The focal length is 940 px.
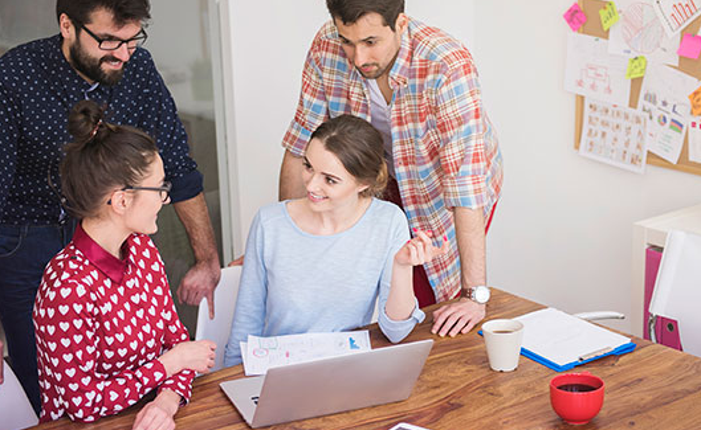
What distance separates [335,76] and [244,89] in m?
1.03

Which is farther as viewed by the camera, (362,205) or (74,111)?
(362,205)

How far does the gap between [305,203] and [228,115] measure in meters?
1.44

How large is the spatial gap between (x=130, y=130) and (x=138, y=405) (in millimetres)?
568

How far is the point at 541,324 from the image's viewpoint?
2198 mm

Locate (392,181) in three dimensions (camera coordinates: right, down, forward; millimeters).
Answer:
(126, -98, 2788)

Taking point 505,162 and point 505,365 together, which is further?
point 505,162

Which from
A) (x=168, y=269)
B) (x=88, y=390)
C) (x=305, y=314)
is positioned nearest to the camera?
(x=88, y=390)

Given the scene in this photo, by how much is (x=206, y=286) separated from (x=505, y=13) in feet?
6.78

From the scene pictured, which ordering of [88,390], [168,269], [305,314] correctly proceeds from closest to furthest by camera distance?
1. [88,390]
2. [305,314]
3. [168,269]

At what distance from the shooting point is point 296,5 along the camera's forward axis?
3624mm

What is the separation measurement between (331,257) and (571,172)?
1.82 meters

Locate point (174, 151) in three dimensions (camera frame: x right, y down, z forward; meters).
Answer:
(-0.49, -0.18, 2.64)

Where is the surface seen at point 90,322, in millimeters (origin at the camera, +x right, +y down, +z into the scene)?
(-505, 209, 1837)

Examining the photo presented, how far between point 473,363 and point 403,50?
89 cm

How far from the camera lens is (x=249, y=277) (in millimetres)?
2296

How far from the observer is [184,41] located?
357 cm

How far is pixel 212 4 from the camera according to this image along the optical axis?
357 cm

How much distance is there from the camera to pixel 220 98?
3681 mm

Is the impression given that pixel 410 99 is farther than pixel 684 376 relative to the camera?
Yes

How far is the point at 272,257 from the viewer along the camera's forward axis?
2279 millimetres

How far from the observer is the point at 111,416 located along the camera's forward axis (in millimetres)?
1810

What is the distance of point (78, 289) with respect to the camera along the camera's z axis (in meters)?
1.83
